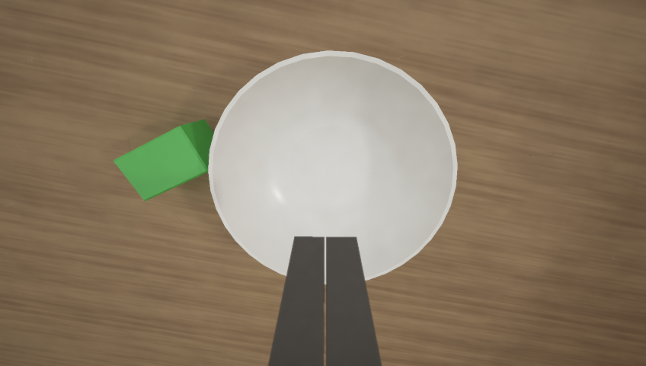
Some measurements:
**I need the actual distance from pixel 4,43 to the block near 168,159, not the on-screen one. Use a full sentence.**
The estimated distance from the block near 168,159 to pixel 4,43 is 17.8 cm.

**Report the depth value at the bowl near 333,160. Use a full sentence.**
From where the picture was taken, the bowl near 333,160 is about 23.5 cm away.

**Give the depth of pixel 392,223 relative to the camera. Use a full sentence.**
The estimated depth of pixel 392,223 from the camera is 23.1 cm.

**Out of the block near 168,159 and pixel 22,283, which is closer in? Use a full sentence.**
In this photo, of the block near 168,159 and pixel 22,283, the one closer to the camera is the block near 168,159.

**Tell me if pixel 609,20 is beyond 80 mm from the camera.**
yes

